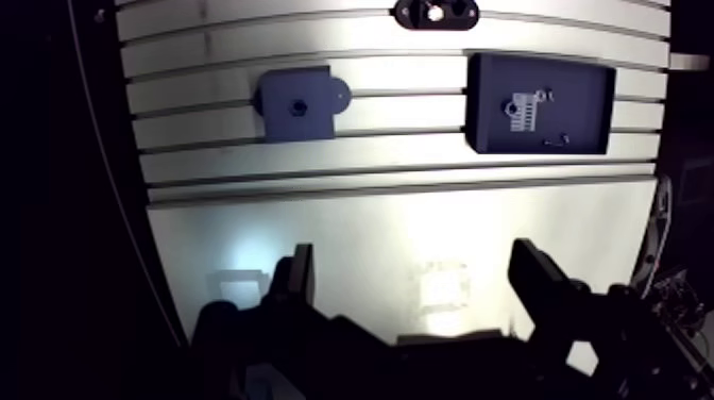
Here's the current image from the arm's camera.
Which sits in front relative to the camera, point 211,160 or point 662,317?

point 211,160

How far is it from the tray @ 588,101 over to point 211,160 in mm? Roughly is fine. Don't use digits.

five hundred twenty-three millimetres

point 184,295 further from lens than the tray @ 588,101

yes

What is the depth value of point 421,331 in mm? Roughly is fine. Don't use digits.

six hundred twenty-nine millimetres

